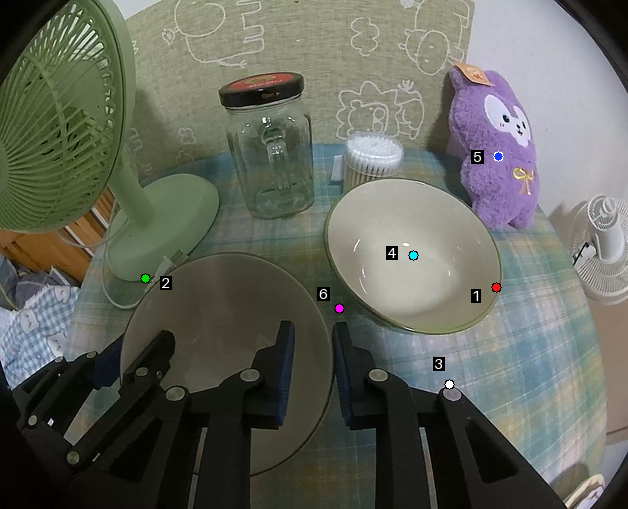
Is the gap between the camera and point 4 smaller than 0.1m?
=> no
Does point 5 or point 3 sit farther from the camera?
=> That's point 5.
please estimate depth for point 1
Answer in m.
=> Somewhere near 0.121m.
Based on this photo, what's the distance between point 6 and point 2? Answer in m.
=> 0.202m or so.
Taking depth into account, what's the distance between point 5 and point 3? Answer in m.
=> It's about 0.240m.
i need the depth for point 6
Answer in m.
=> 0.194m or so.
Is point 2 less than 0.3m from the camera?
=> yes
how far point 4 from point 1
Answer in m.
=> Best guess: 0.080m.
